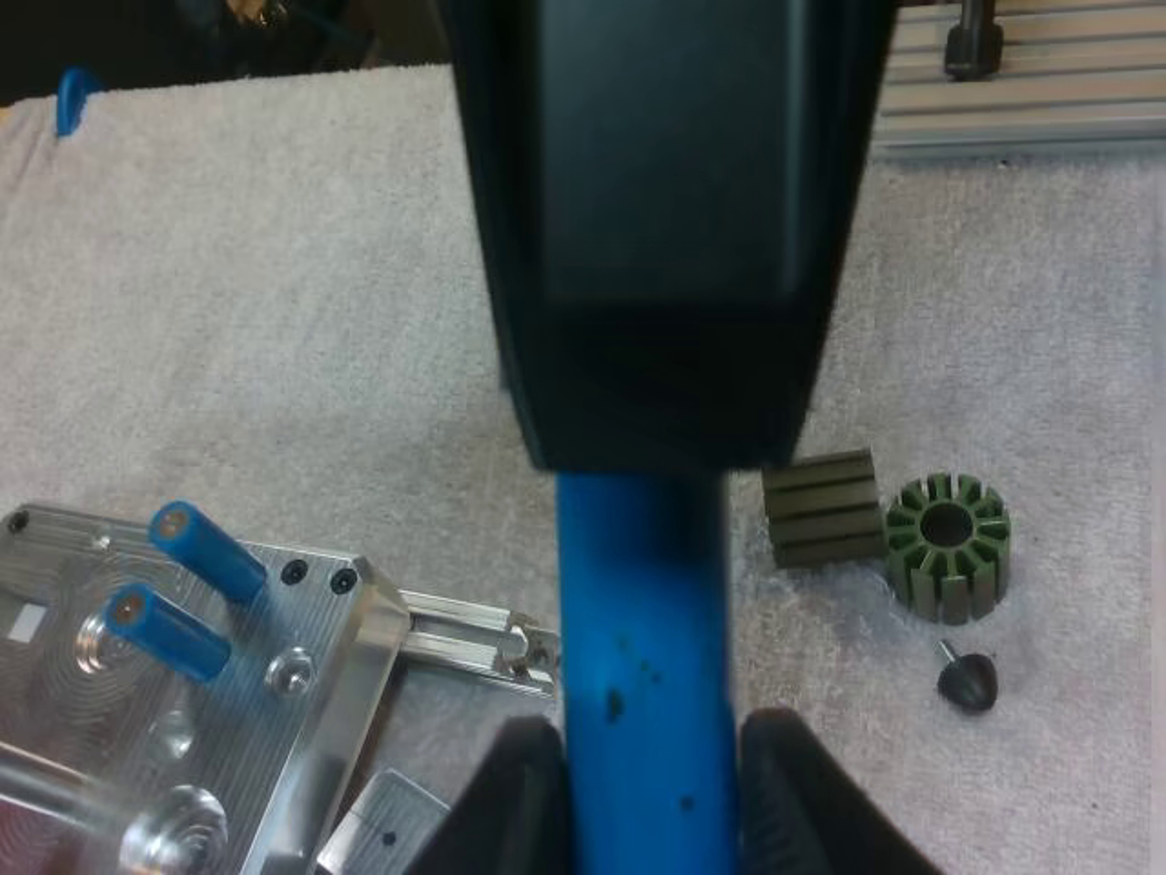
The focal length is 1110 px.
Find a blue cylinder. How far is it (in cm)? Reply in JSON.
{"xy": [642, 538], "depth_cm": 9.3}
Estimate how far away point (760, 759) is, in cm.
8.9
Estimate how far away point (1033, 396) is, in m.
0.433
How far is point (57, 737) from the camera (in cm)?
40.8
